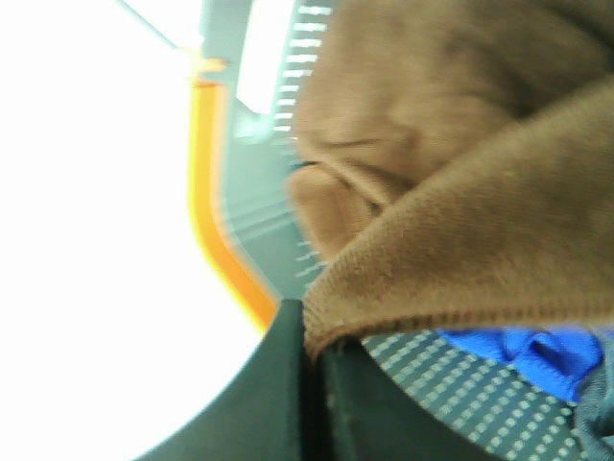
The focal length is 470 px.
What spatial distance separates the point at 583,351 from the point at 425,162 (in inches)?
6.21

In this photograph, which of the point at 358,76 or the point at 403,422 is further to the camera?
the point at 358,76

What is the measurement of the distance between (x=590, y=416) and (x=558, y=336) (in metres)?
0.049

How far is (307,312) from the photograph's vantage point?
10.7 centimetres

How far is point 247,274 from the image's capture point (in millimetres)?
329

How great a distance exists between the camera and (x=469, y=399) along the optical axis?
0.305 meters

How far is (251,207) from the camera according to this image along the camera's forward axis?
35.4 cm

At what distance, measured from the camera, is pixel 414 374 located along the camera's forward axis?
12.15 inches

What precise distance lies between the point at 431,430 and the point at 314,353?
0.106ft

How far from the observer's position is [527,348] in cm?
31.4

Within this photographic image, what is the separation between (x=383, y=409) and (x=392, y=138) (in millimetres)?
250

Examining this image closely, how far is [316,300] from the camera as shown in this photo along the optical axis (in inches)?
4.43

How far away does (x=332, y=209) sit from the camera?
32.2cm

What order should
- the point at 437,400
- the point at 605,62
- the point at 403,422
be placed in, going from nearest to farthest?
the point at 403,422 → the point at 605,62 → the point at 437,400

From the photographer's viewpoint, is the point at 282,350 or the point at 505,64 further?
the point at 505,64

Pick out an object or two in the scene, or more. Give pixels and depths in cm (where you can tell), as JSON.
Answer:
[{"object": "towel", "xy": [480, 212]}, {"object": "blue cloth", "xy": [537, 351], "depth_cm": 31.5}]

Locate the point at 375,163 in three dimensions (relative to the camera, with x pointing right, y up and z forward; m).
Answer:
(0.045, 0.030, 0.305)

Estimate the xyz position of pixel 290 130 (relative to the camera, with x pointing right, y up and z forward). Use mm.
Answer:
(-10, 55, 325)
